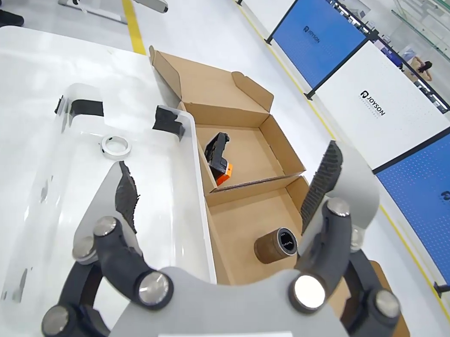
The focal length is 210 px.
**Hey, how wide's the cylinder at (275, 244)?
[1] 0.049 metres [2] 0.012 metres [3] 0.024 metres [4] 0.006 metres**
[1]

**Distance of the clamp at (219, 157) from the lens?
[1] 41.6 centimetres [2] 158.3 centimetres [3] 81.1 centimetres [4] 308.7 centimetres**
[1]

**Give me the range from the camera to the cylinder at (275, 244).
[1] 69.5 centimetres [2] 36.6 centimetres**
[2]

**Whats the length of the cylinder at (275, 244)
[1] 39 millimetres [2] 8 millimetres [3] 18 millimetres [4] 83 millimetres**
[4]

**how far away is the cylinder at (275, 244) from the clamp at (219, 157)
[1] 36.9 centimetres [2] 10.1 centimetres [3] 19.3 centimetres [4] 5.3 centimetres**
[3]

